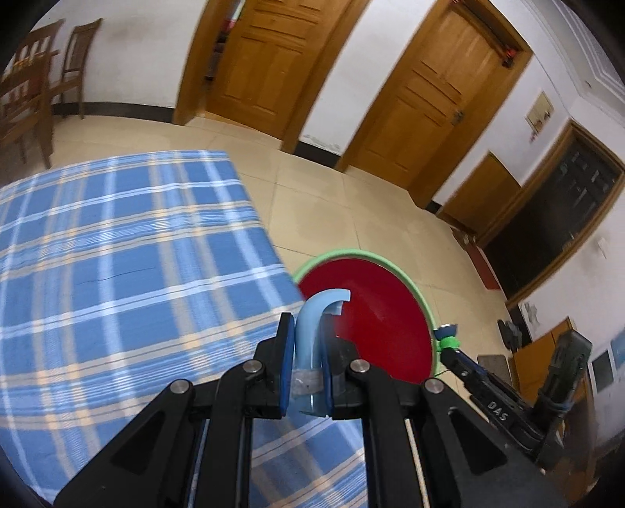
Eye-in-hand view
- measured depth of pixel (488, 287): 175cm
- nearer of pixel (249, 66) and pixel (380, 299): pixel (380, 299)
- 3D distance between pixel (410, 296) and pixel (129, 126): 202cm
